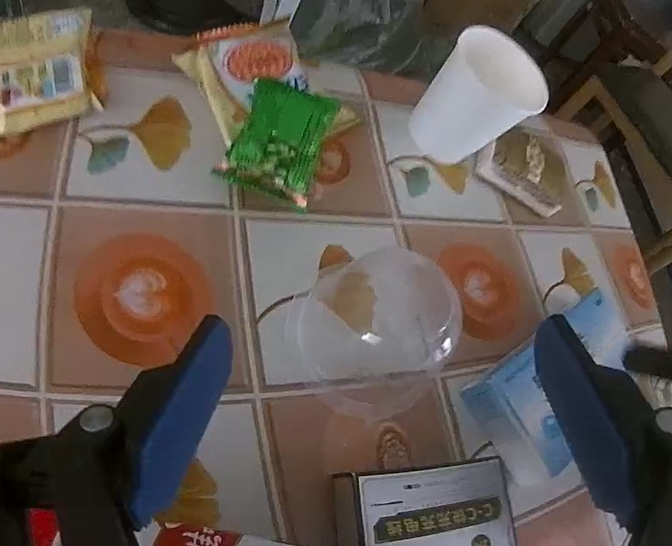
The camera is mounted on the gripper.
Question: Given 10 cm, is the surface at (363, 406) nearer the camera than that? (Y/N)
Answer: N

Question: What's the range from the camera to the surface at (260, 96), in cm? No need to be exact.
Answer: From the lens, the surface at (260, 96) is about 25 cm away.

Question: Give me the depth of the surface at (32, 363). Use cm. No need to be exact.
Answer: Seen from the camera, the surface at (32, 363) lies at a depth of 18 cm.

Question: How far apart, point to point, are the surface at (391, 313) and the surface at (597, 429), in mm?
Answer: The surface at (391, 313) and the surface at (597, 429) are 185 mm apart.

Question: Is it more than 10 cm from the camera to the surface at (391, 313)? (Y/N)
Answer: Y

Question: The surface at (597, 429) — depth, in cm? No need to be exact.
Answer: The z-distance from the camera to the surface at (597, 429) is 8 cm.

